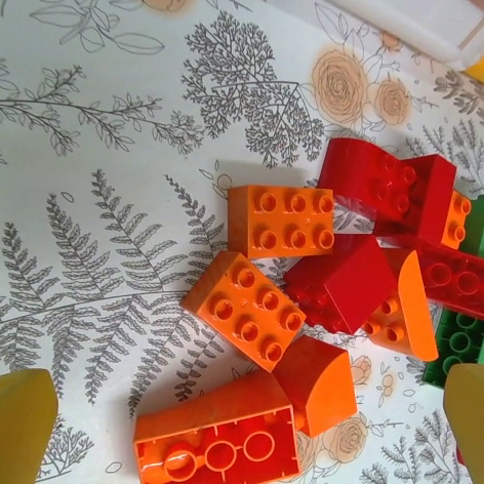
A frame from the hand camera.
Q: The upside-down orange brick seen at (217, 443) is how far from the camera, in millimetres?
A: 165 mm
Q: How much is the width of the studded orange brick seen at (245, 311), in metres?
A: 0.031 m
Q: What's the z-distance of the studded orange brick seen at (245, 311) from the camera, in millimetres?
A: 171 mm
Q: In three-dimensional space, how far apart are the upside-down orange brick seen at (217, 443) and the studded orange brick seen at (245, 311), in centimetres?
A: 5.6 cm
